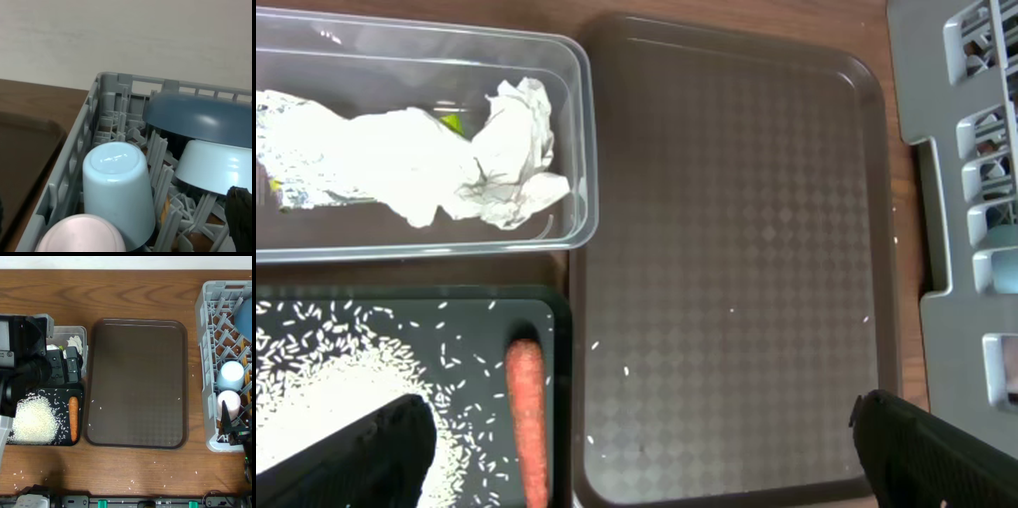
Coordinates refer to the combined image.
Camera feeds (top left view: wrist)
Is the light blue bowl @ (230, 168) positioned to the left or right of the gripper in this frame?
right

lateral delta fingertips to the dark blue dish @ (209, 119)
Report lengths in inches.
right: 5 in

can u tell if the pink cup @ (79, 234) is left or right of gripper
left

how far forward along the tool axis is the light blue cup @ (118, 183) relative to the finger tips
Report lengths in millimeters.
70 mm

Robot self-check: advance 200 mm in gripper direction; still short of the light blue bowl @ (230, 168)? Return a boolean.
false

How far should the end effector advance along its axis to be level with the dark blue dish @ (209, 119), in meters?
0.18 m

